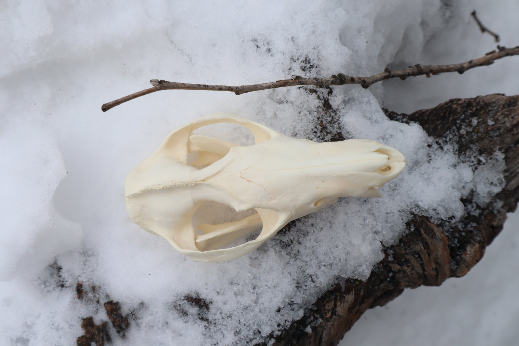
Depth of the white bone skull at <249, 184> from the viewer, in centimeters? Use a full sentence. The z-distance from the camera to the white bone skull at <249, 184> is 16.4 centimetres.
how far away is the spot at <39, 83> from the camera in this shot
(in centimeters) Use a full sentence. In camera coordinates, the spot at <39, 83> has a depth of 20.9 centimetres.
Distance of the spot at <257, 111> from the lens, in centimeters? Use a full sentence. Along the camera's viewing axis, the spot at <257, 111> is 20.7 centimetres out.
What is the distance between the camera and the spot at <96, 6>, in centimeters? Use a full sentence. The spot at <96, 6> sits 21.0 centimetres from the camera.
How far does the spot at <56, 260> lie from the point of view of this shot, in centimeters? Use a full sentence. The z-distance from the camera to the spot at <56, 260> is 20.2 centimetres.
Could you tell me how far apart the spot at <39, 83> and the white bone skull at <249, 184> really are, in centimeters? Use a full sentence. The distance from the spot at <39, 83> to the white bone skull at <249, 184> is 12.9 centimetres.
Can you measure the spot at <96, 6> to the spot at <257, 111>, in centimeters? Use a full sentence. Measured in 3D, the distance from the spot at <96, 6> to the spot at <257, 111> is 10.1 centimetres.
